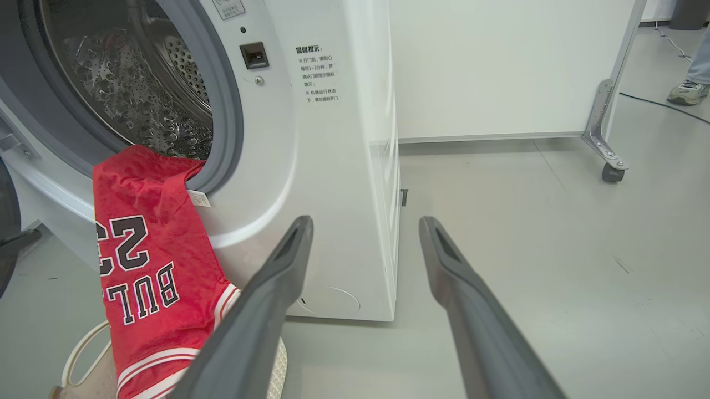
How far is the spot at x=295, y=122 from where the picture was taken?

about 24.6 centimeters

Report the depth value at the spot at x=61, y=37.

about 32.8 centimeters

closer one? the spot at x=649, y=75 / the spot at x=60, y=221

the spot at x=60, y=221

